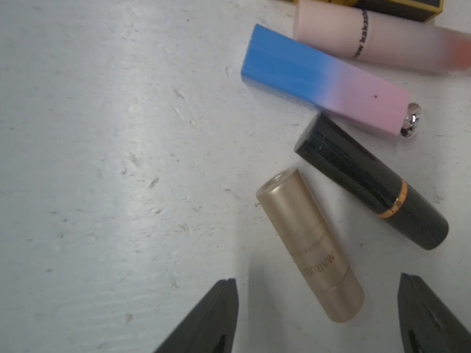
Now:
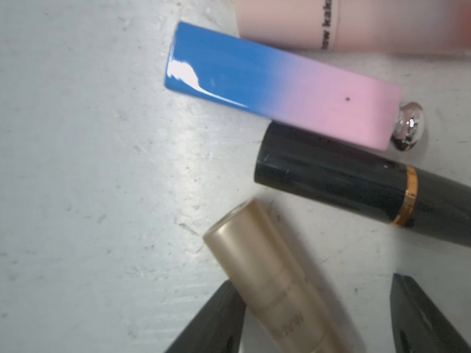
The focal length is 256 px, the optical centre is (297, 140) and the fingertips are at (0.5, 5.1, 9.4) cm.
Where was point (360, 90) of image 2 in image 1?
[384, 91]
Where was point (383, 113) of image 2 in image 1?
[397, 109]
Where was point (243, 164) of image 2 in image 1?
[281, 142]
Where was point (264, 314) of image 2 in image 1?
[302, 256]
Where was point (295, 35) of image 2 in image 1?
[338, 45]
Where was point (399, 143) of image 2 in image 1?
[404, 132]
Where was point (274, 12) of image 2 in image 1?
[325, 26]
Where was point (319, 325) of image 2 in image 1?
[344, 265]
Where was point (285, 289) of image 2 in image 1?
[319, 238]
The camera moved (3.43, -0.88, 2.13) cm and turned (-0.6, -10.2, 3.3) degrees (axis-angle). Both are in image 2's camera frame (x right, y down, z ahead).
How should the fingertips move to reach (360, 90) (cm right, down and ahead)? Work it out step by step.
In image 1: (384, 91)
Lens distortion: small
Without the rotation = (384, 91) rotated by (0.6, 10.2, -3.3) degrees = (436, 77)
Parallax in x = 436 − 360 = 76 px
Pixels from centre = 436 − 297 = 139 px
Depth = (focal length × move right − pixels from centre × move ahead) ÷ parallax = (256 × 3.43 − 139 × 2.13) ÷ 76 = (878.08 − 296.07) ÷ 76 = 582.01 ÷ 76 = 7.7 cm
Right of the camera = (x − centre x) × depth ÷ focal length = (360 − 297) × 7.7 ÷ 256 = 1.9 cm
Down from the camera = (y − centre y) × depth ÷ focal length = (90 − 140) × 7.7 ÷ 256 = -1.5 cm
From the fingertips = (right, down, depth) − fingertips = (1.9, -1.5, 7.7) − (0.5, 5.1, 9.4) = (1.4, -6.6, -1.7) cm
If I closed now, would that point be between the fingertips? no
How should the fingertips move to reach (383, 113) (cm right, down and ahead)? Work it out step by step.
In image 1: (397, 109)
Lens distortion: small
Without the rotation = (397, 109) rotated by (0.6, 10.2, -3.3) degrees = (452, 96)
Parallax in x = 452 − 383 = 69 px
Pixels from centre = 452 − 297 = 155 px
Depth = (focal length × move right − pixels from centre × move ahead) ÷ parallax = (256 × 3.43 − 155 × 2.13) ÷ 69 = (878.08 − 330.15) ÷ 69 = 547.93 ÷ 69 = 7.9 cm
Right of the camera = (x − centre x) × depth ÷ focal length = (383 − 297) × 7.9 ÷ 256 = 2.7 cm
Down from the camera = (y − centre y) × depth ÷ focal length = (113 − 140) × 7.9 ÷ 256 = -0.8 cm
From the fingertips = (right, down, depth) − fingertips = (2.7, -0.8, 7.9) − (0.5, 5.1, 9.4) = (2.2, -5.9, -1.5) cm
If I closed now, would that point be between the fingertips? no
